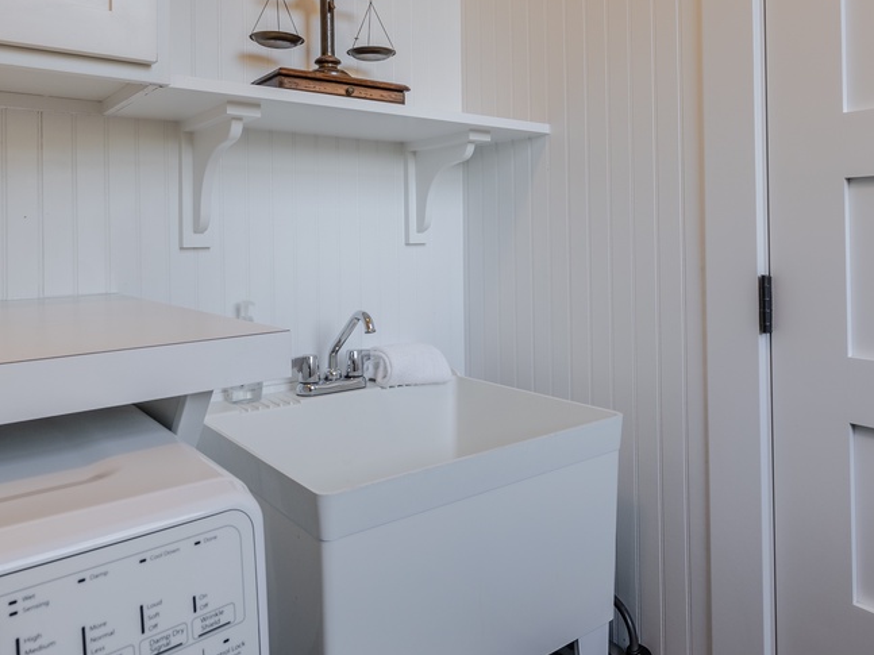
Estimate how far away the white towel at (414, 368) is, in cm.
155.9
